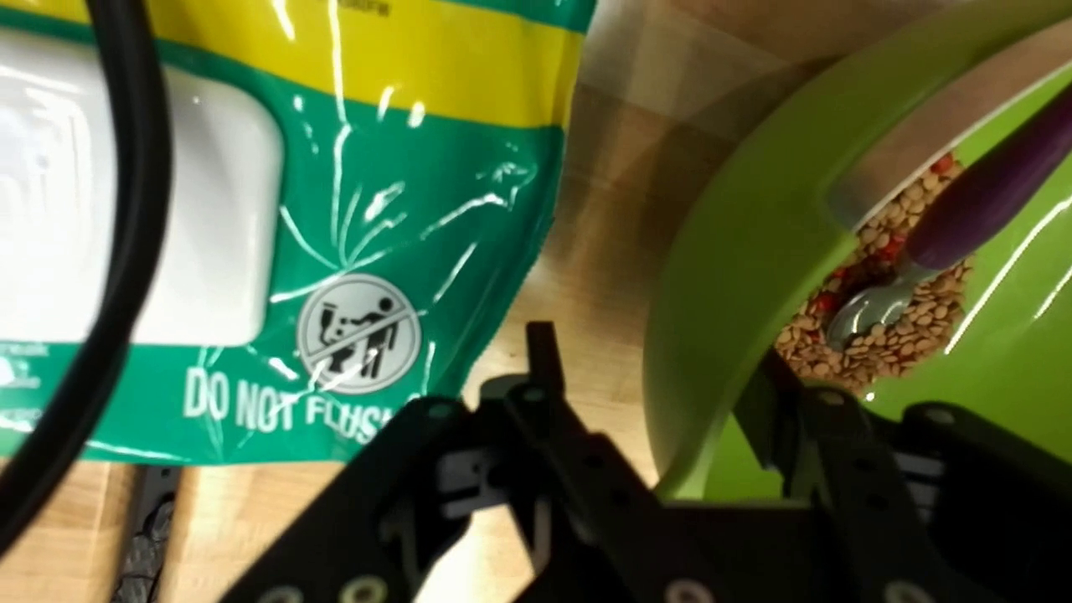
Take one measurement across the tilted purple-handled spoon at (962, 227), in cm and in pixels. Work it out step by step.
True size ≈ 1.5 cm
Endpoints: (936, 199), (979, 246)
Apparent size = √((979 - 936)² + (246 - 199)²) = 64 px
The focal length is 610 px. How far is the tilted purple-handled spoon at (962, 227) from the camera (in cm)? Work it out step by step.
Distance from the camera = focal length × true size / apparent size = 610 × 1.5 / 64 = 14.3 cm
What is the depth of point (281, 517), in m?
0.226
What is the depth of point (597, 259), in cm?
20.9
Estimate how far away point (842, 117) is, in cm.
12.0
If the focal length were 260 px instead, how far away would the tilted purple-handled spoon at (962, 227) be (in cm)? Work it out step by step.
Distance from the camera = focal length × true size / apparent size = 260 × 1.5 / 64 = 6.1 cm
